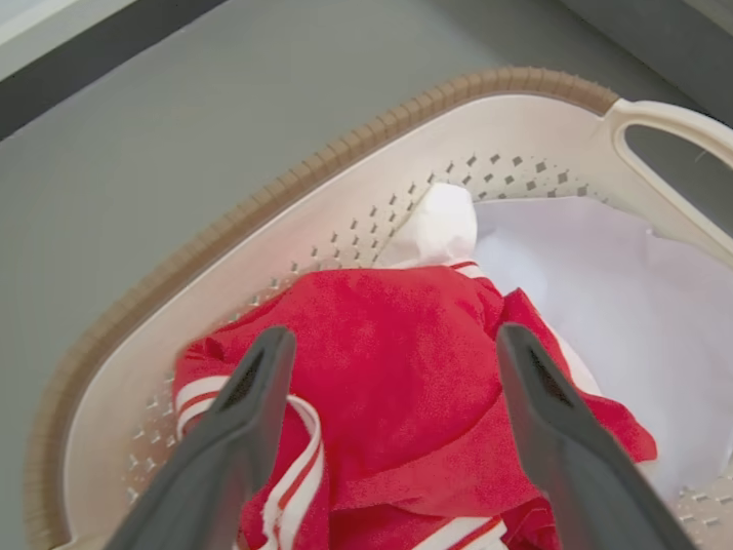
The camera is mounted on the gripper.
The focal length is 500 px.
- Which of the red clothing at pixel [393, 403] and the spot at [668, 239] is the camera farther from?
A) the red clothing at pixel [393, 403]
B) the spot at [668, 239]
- B) the spot at [668, 239]
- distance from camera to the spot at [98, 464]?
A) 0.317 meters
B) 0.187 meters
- B) 0.187 meters
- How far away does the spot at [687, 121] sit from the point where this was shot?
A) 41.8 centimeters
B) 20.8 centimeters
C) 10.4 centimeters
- B) 20.8 centimeters
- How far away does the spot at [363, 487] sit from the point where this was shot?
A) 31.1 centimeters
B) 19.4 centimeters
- B) 19.4 centimeters
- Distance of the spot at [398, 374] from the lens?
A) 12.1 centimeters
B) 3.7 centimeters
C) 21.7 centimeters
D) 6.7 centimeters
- C) 21.7 centimeters
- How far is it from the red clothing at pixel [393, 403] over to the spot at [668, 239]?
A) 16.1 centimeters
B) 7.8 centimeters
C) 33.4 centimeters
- A) 16.1 centimeters
